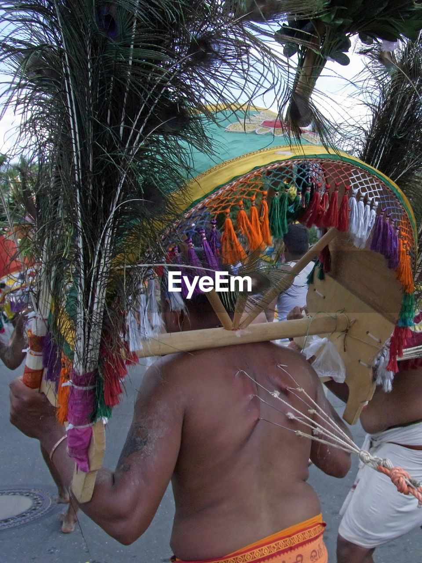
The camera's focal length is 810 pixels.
The distance between the camera and the green tassel @ (x=283, y=211) comes out to 1.9 m.
The straight-line distance between the green tassel @ (x=283, y=211) and the orange tassel @ (x=63, y=390) is 0.6 m.
Between the white tassel @ (x=154, y=308) and the red tassel @ (x=112, y=373), the distance is 0.2 m.
The distance between the camera and the white tassel @ (x=154, y=308) comes out to 1.8 m.
In this image, the depth of the red tassel @ (x=112, y=373) is roughly 1.7 m.
The 3D distance between the surface at (x=107, y=285) and the surface at (x=232, y=323) comes to 0.4 m.
